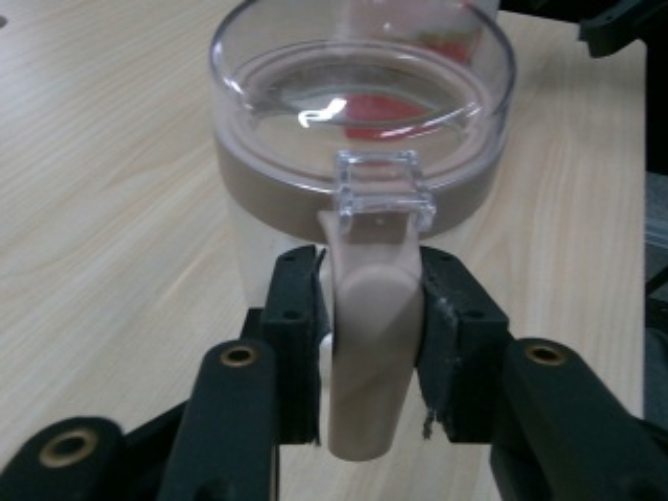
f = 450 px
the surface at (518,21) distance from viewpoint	16.4 in
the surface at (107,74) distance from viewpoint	12.5 in
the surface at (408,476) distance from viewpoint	5.7 in
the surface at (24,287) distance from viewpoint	7.4 in
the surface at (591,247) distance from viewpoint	8.6 in
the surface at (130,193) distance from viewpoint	9.1 in
